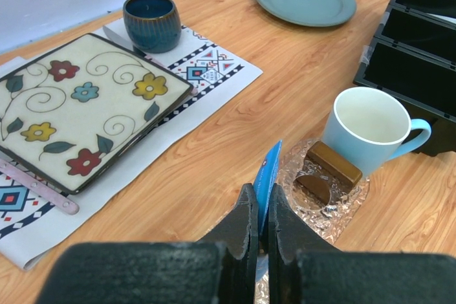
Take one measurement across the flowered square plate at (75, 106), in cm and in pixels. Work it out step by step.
Physical size ≈ 21.2 cm
Opposite edges: (12, 157), (132, 53)
Size in pixels = √((132 - 12)² + (157 - 53)²) = 159 px
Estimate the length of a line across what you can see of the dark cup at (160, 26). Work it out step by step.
Physical size ≈ 8.3 cm
Opposite edges: (125, 26), (180, 26)
Size in pixels = 180 - 125 = 55 px
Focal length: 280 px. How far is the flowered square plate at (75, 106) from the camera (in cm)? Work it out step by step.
Depth = focal length · physical size / size in pixels = 280 · 21.2 / 159 = 37.3 cm
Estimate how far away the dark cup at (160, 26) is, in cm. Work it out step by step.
Depth = focal length · physical size / size in pixels = 280 · 8.3 / 55 = 42.3 cm
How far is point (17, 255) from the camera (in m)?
0.269
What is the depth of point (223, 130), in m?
0.396
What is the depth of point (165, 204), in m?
0.326
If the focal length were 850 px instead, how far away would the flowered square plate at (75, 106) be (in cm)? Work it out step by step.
Depth = focal length · physical size / size in pixels = 850 · 21.2 / 159 = 113.3 cm
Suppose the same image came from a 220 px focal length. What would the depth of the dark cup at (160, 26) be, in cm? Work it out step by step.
Depth = focal length · physical size / size in pixels = 220 · 8.3 / 55 = 33.2 cm
